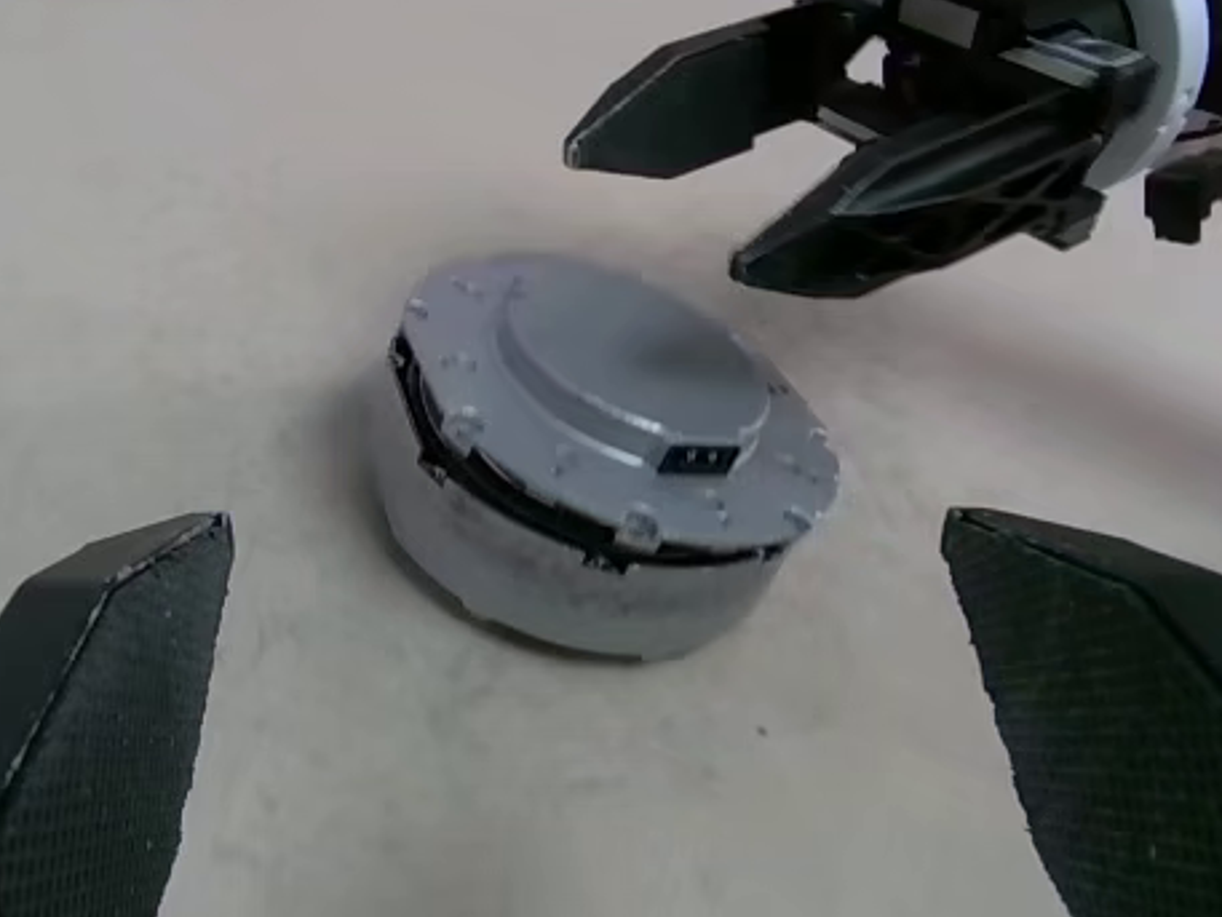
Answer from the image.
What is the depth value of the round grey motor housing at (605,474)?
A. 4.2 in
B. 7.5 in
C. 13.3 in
B.
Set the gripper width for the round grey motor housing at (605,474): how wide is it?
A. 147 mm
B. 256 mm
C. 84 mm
C.
